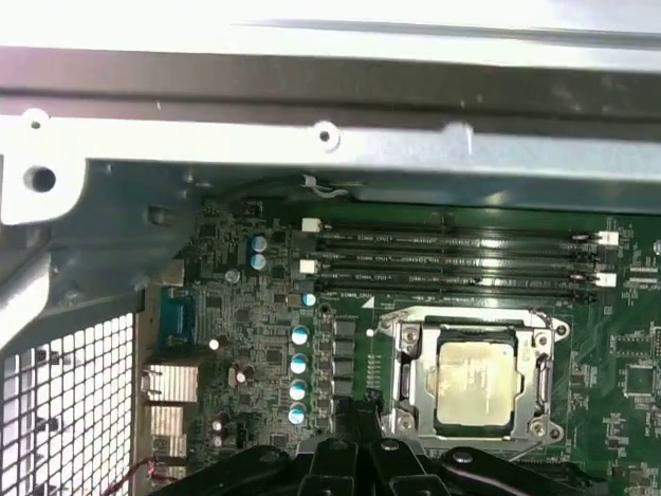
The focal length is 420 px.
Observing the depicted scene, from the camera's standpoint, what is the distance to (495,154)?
2.87 inches

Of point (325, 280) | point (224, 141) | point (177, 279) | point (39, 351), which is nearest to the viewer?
point (224, 141)

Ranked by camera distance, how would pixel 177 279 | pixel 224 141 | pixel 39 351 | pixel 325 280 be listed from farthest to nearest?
pixel 325 280 → pixel 177 279 → pixel 39 351 → pixel 224 141

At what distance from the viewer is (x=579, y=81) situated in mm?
71

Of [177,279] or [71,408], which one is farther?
[177,279]

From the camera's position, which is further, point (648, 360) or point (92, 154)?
point (648, 360)

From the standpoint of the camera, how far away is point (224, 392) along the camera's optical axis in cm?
22.4

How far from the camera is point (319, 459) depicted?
104 mm

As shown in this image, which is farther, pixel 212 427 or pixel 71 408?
pixel 212 427

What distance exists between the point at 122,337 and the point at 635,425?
10.48 inches

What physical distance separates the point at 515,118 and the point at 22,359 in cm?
13.9

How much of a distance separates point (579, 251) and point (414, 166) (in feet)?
0.614

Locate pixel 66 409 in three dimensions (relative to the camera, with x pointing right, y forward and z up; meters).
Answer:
(-0.088, 0.138, -0.054)

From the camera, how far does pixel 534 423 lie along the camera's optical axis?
0.218 metres

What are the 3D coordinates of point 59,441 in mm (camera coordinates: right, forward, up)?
(-89, 135, -64)

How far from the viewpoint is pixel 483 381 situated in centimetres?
21.6

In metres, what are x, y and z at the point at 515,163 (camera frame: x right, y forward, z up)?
(0.032, 0.073, 0.015)

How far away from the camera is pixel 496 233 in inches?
8.74

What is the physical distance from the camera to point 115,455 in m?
0.173

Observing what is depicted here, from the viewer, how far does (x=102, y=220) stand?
0.107 m

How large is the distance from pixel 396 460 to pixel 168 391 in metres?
0.129

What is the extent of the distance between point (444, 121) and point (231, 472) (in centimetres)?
8.9

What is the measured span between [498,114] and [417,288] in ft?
0.515
